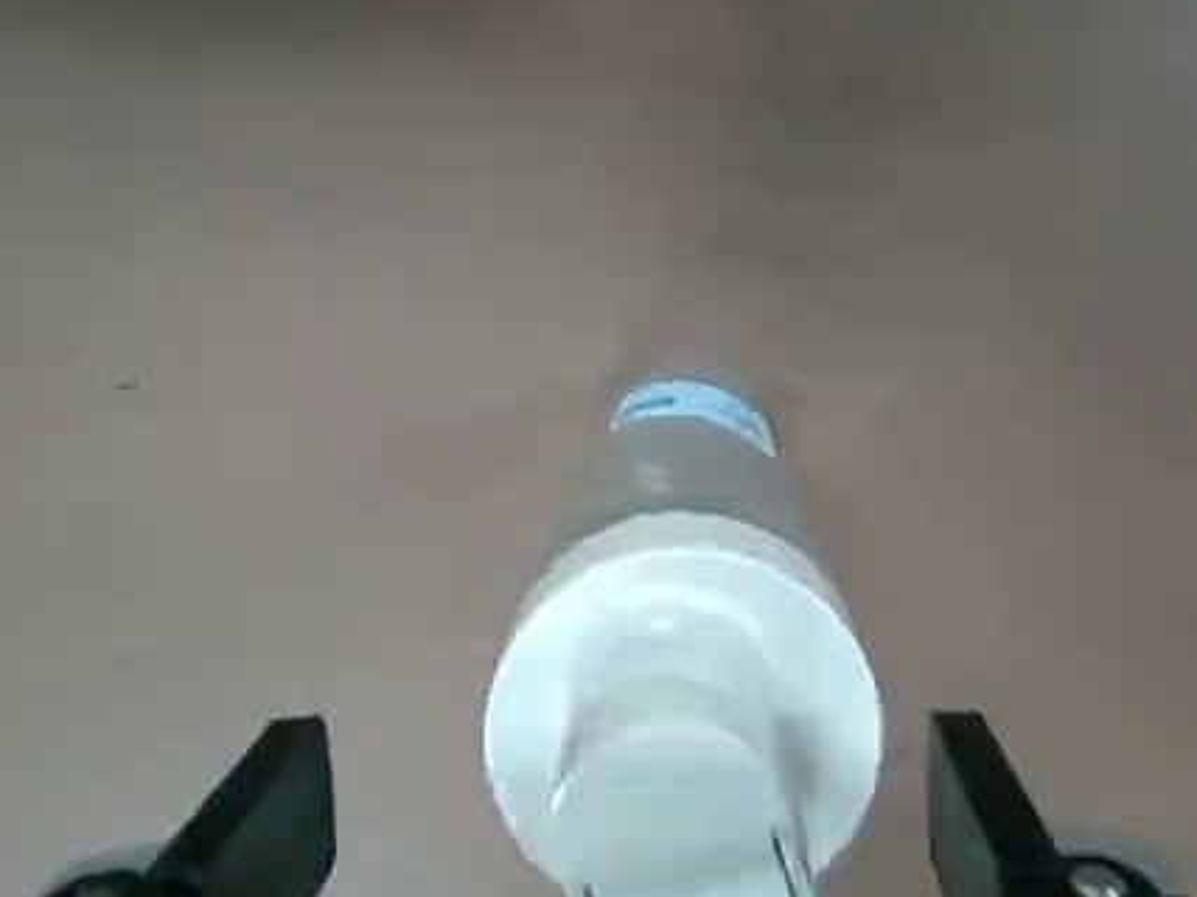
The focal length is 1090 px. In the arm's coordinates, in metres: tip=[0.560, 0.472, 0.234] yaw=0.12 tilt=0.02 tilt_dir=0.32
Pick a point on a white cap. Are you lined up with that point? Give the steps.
White cap: at (682, 724)
Going straight down, the gripper lands at: (639, 729)
Gap right in the image ~ 0.006 m
Gap up in the image ~ 0.016 m
Image right, in the arm's axes = (cos(yaw), sin(yaw)) = (cos(0.12), sin(0.12)) = (0.993, 0.120)
Image up, in the arm's axes = (-sin(yaw), cos(yaw)) = (-0.120, 0.993)
Move = gap right * image right + gap up * image up = 0.006 * (0.993, 0.120) + 0.016 * (-0.120, 0.993) = (0.004, 0.017) m
Target = tip + move = (0.560, 0.472) + (0.004, 0.017) = (0.564, 0.489) m
Distance to move = sqrt(0.004**2 + 0.017**2) = 0.017 m
Lined up (within 0.02 m)? 0.017 < 0.02, so yes
